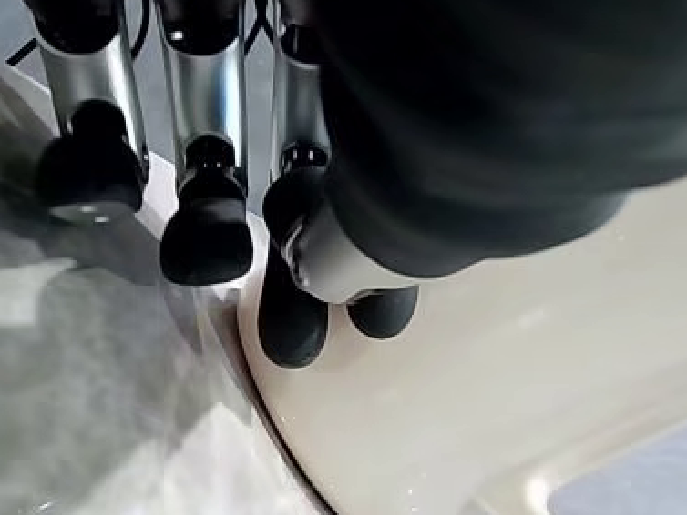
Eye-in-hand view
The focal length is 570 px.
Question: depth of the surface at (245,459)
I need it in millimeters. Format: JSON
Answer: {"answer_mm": 123}

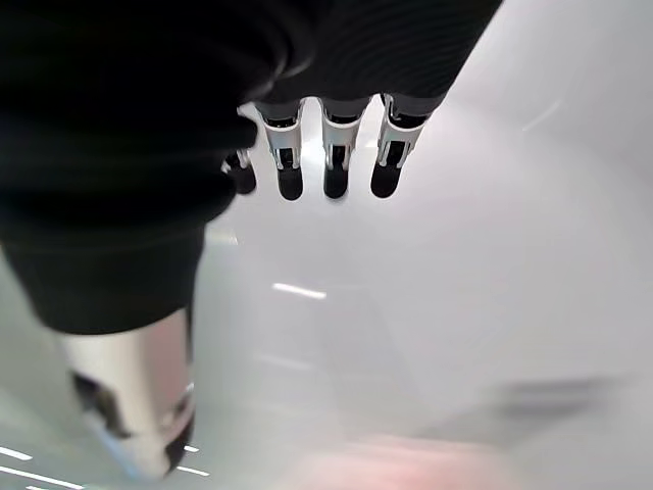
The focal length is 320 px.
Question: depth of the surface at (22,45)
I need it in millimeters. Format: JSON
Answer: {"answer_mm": 41}

